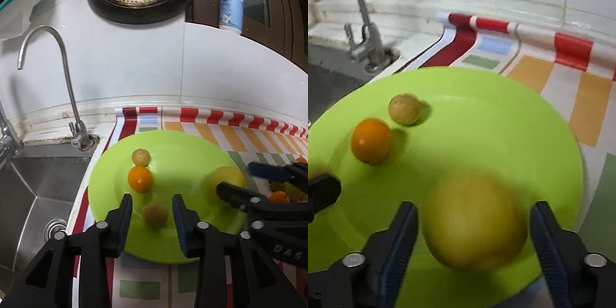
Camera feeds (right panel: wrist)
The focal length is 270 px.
Is the width of the small yellow-brown fruit at (404, 108) above 6 cm?
=> No
How far is the lime-green plate at (492, 117) from me, looking through this camera? Use cm. Number only.
=> 22.7
Please estimate how far the lime-green plate at (492, 117) lies from the small yellow-brown fruit at (404, 108). Use cm. Number only.
=> 7.2
